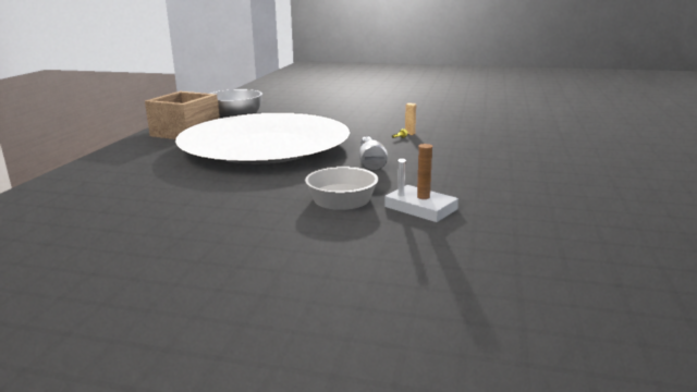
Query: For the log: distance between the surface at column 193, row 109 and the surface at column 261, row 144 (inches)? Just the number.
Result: 5
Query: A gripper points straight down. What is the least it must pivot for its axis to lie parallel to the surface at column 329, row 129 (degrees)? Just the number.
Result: 67
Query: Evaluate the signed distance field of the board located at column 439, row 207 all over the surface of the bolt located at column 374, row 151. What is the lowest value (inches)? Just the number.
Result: 4
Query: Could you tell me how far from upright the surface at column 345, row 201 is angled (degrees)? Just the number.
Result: 20
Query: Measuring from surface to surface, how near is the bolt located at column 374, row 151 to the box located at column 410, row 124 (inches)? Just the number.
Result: 5
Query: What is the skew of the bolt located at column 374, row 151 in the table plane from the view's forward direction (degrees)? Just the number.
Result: 6
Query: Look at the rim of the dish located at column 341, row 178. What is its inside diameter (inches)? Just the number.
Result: 3
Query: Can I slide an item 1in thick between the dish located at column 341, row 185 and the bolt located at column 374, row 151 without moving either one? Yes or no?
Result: yes
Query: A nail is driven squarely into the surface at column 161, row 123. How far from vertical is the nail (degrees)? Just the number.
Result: 90
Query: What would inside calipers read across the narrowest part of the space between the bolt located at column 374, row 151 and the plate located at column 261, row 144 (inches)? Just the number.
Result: 1
